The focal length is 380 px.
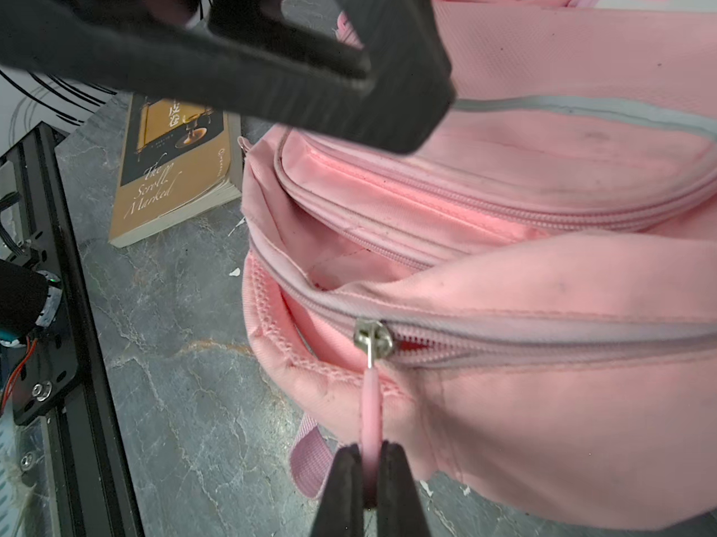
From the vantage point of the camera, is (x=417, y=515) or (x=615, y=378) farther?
(x=615, y=378)

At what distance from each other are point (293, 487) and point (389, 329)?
7.13 inches

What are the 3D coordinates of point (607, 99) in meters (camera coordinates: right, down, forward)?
(0.100, -0.064, 0.145)

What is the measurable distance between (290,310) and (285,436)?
0.15m

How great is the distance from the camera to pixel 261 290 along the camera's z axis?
0.454ft

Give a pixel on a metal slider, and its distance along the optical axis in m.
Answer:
(374, 337), 0.102 m

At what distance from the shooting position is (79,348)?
33.9 cm

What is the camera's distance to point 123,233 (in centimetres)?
36.6

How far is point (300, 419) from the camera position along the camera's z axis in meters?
0.25

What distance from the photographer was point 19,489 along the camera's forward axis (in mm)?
308

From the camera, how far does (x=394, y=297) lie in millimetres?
109

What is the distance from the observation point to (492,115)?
0.16 metres

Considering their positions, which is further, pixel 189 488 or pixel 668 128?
pixel 189 488

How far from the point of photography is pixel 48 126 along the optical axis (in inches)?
21.21

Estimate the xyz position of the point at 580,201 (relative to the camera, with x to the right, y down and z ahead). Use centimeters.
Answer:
(7.1, -2.0, 11.8)

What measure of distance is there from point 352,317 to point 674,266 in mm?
85

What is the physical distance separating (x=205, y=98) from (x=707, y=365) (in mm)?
133

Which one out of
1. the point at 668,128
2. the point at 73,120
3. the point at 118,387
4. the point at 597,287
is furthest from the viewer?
the point at 73,120
